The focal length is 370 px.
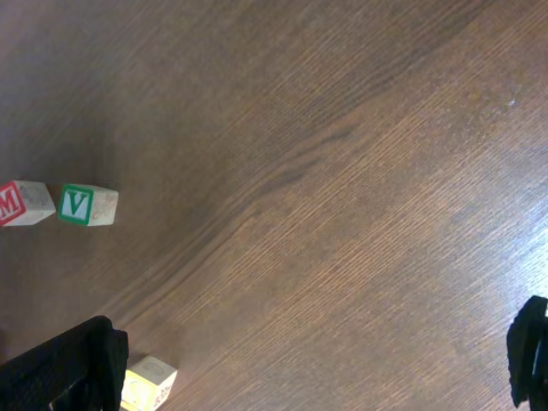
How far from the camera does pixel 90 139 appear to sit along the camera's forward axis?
341 millimetres

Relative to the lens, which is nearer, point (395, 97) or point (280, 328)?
point (395, 97)

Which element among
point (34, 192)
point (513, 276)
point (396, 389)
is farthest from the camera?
point (34, 192)

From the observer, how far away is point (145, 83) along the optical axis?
32.7 cm

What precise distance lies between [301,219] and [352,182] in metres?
0.05

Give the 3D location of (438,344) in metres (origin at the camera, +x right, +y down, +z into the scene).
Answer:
(0.124, 0.104, 0.268)

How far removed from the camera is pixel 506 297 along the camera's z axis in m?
0.26

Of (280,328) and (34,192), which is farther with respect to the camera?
(34,192)

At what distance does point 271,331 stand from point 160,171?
16.3 cm

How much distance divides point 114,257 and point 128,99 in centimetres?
13.9

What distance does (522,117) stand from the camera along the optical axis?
25.3 cm

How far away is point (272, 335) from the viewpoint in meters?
0.30

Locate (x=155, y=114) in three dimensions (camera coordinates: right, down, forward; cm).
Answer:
(-10.1, -7.8, 32.5)

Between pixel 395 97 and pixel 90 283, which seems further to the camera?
pixel 90 283

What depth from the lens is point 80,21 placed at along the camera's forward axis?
1.127 feet

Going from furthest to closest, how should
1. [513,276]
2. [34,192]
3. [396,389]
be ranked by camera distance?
[34,192]
[396,389]
[513,276]

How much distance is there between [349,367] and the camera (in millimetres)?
285

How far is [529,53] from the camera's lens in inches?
9.92

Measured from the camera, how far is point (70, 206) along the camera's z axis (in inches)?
12.25

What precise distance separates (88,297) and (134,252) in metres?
0.06

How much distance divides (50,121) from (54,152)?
2.9cm

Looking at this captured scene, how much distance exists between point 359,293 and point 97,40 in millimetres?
315

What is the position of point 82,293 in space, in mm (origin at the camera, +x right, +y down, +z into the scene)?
(-172, 80, 344)
